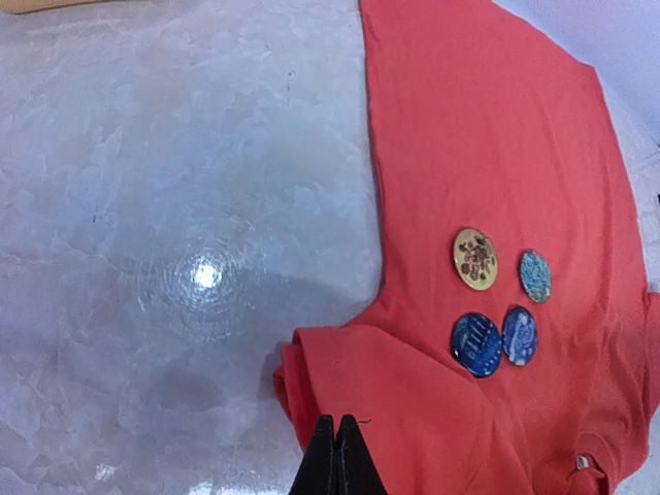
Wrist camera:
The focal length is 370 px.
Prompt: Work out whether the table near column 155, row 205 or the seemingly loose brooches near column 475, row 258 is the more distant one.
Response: the seemingly loose brooches

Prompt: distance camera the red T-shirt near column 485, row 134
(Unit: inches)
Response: approximately 11.2 inches

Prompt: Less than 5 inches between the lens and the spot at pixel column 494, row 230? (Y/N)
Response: N

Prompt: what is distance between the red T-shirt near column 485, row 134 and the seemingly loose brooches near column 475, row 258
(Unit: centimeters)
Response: approximately 11.7 centimeters

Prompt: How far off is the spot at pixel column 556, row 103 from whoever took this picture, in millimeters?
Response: approximately 360 millimeters

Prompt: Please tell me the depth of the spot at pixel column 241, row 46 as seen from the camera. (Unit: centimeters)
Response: approximately 21.9 centimeters

